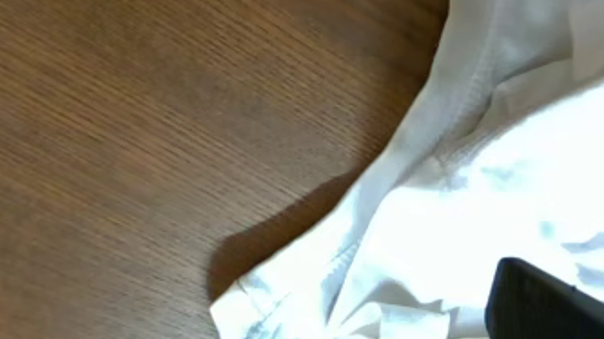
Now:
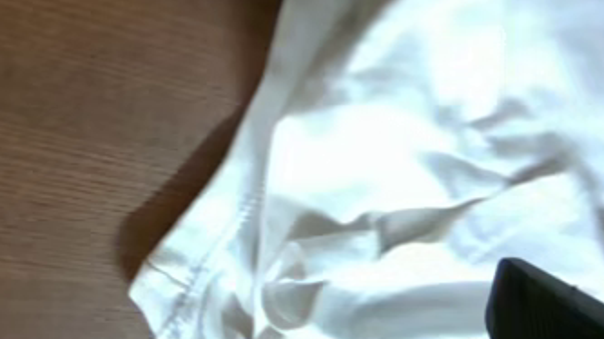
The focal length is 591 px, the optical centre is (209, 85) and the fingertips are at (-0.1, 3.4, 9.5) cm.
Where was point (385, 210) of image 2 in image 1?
[458, 303]
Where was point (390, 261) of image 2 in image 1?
out of view
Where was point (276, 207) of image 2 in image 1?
[364, 268]
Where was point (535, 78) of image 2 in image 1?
out of view
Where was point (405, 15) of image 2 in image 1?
[540, 127]
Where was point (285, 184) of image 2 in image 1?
[378, 248]
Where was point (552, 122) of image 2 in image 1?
out of view
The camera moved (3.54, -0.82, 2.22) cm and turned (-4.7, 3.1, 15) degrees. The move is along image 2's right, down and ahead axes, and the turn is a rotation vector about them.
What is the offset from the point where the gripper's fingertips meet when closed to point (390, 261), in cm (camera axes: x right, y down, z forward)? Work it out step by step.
In image 1: out of view, so can't triangulate
Depth ~ 21.0 cm
Right of the camera = (x - centre x) * depth / focal length = (390 - 209) * 21.0 / 591 = 6.4 cm
Down from the camera = (y - centre y) * depth / focal length = (261 - 85) * 21.0 / 591 = 6.3 cm
Offset = (right, down, depth) - fingertips = (6.4, 6.3, 21.0) - (-0.1, 3.4, 9.5) = (6.5, 2.9, 11.5) cm
Would the fingertips close on that exact spot? no
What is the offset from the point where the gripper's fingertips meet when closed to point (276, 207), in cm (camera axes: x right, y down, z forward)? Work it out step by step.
In image 1: (364, 268)
Lens distortion: small
With the camera's turn undone = (364, 268) rotated by (4.7, -3.1, -15) degrees = (362, 174)
Parallax in x = 362 - 276 = 86 px
Pixels from centre = 362 - 209 = 153 px
Depth = (focal length * move right - pixels from centre * move ahead) / parallax = (591 * 3.54 - 153 * 2.22) / 86 = (2092.14 - 339.66) / 86 = 1752.48 / 86 = 20.4 cm
Right of the camera = (x - centre x) * depth / focal length = (276 - 209) * 20.4 / 591 = 2.3 cm
Down from the camera = (y - centre y) * depth / focal length = (207 - 85) * 20.4 / 591 = 4.2 cm
Offset = (right, down, depth) - fingertips = (2.3, 4.2, 20.4) - (-0.1, 3.4, 9.5) = (2.4, 0.8, 10.9) cm
Would the fingertips close on that exact spot? no
